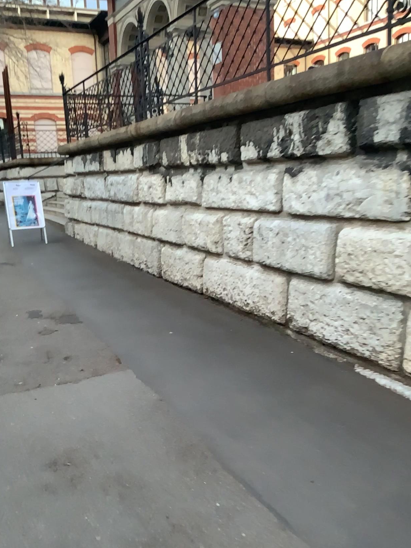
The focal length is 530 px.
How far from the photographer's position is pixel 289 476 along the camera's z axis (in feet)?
8.07

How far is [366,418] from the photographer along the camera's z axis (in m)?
2.97

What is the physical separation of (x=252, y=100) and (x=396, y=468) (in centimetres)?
314

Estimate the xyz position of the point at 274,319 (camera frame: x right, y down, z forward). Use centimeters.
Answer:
(58, 38, 449)

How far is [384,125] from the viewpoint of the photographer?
3.34 m

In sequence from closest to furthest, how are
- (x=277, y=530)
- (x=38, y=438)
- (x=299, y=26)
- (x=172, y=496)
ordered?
(x=277, y=530)
(x=172, y=496)
(x=38, y=438)
(x=299, y=26)

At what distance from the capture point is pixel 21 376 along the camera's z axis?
3.69 m

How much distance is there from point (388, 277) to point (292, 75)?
1712 mm

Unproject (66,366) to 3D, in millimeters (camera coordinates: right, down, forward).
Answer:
(-1015, 674, 3847)

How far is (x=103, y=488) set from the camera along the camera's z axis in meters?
2.39

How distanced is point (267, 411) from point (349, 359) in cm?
94

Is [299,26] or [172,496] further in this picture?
[299,26]

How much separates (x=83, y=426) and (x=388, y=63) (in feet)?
8.90

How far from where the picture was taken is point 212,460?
260 centimetres

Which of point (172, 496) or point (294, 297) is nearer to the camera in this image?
point (172, 496)

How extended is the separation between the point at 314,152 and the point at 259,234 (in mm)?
917

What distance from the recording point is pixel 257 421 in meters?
2.98

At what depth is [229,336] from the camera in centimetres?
439

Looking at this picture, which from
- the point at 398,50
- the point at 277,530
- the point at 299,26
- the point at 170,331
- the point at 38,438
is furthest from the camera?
the point at 170,331

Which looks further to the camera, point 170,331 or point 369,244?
point 170,331

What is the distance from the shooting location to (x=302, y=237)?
13.5ft

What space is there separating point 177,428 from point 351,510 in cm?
104

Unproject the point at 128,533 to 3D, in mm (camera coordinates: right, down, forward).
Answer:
(-308, 1031, 2105)
